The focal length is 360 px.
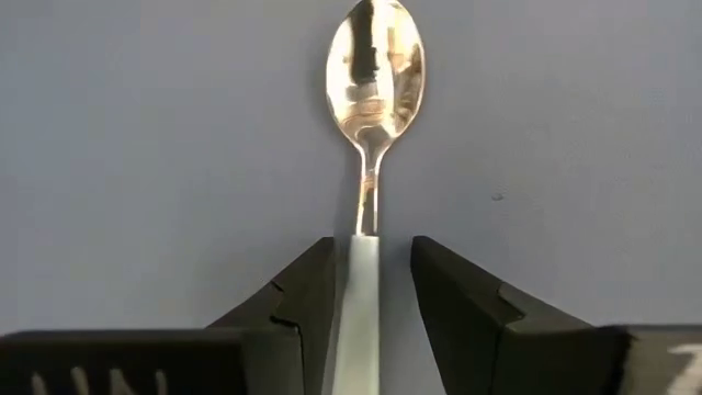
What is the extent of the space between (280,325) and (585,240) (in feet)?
0.316

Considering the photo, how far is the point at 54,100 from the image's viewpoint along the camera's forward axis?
0.129 meters

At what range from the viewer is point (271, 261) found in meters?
0.119

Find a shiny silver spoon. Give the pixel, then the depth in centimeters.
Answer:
(373, 78), 10.8 centimeters

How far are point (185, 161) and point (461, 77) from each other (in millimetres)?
96

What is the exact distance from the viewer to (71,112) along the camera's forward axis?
12.8 cm

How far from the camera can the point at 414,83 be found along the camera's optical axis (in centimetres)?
10.9

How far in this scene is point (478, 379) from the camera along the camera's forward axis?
69 millimetres

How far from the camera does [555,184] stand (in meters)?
0.108

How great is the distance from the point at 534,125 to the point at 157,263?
0.133 meters

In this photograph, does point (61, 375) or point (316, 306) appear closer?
point (61, 375)

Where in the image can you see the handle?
[365,284]

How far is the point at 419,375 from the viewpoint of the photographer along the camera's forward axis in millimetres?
112

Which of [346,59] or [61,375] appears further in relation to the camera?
[346,59]

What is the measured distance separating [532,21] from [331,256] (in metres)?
0.095

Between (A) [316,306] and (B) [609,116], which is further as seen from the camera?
(B) [609,116]

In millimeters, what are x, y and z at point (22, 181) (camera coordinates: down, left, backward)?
(-6, 121, -130)

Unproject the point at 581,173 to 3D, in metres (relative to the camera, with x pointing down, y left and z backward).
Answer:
(-0.007, -0.070, -0.107)

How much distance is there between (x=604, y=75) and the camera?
10.7 centimetres
